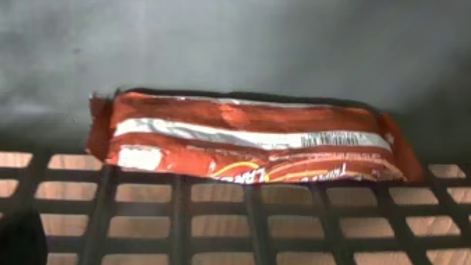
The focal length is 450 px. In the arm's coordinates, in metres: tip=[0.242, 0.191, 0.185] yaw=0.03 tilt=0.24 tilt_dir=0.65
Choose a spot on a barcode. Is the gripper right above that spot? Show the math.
Barcode: pixel (318, 138)
Where the gripper would land: (198, 43)
Error right in the image: about 0.062 m
Error up in the image: about -0.047 m
Image right, in the arm's axes = (cos(yaw), sin(yaw)) = (cos(0.03), sin(0.03)) = (1.000, 0.030)
Image up, in the arm's axes = (-sin(yaw), cos(yaw)) = (-0.030, 1.000)
Move = error right * image right + error up * image up = 0.062 * (1.000, 0.030) + (-0.047) * (-0.030, 1.000) = (0.063, -0.045) m
Goal = tip + move = (0.242, 0.191) + (0.063, -0.045) = (0.305, 0.146) m
Length of the move = sqrt(0.063^2 + (-0.045)^2) = 0.077 m
Lined up (within 0.02 m)? 0.077 >= 0.02, so no
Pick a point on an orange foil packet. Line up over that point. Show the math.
Orange foil packet: pixel (229, 138)
Where the gripper would land: (198, 43)
Error right in the image: about 0.013 m
Error up in the image: about -0.044 m
Image right, in the arm's axes = (cos(yaw), sin(yaw)) = (cos(0.03), sin(0.03)) = (1.000, 0.030)
Image up, in the arm's axes = (-sin(yaw), cos(yaw)) = (-0.030, 1.000)
Move = error right * image right + error up * image up = 0.013 * (1.000, 0.030) + (-0.044) * (-0.030, 1.000) = (0.014, -0.044) m
Goal = tip + move = (0.242, 0.191) + (0.014, -0.044) = (0.256, 0.147) m
Length of the move = sqrt(0.014^2 + (-0.044)^2) = 0.046 m
Lined up before moving (within 0.02 m)? 0.046 >= 0.02, so no
